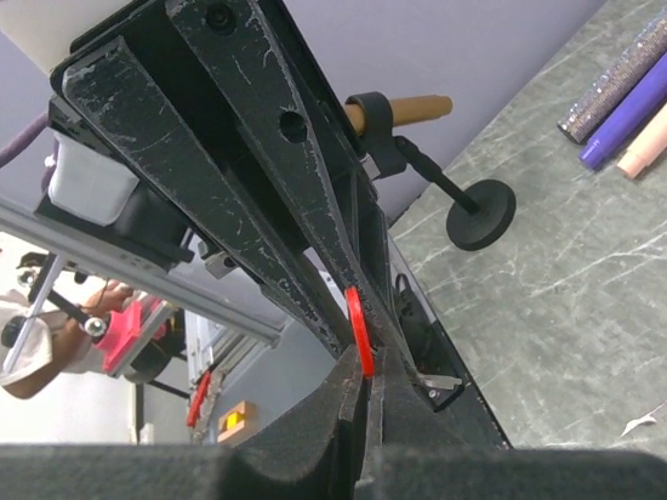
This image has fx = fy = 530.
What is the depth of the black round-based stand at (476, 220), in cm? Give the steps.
Actual size ~ 10.8 cm
Edges: (456, 246), (506, 185)
Size in pixels = sqrt((506 - 456)**2 + (246 - 185)**2) = 79 px
Depth = focal length * actual size / size in pixels = 530 * 10.8 / 79 = 72.5 cm
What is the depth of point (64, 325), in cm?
143.6
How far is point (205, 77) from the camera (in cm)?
14.8
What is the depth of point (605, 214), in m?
0.616
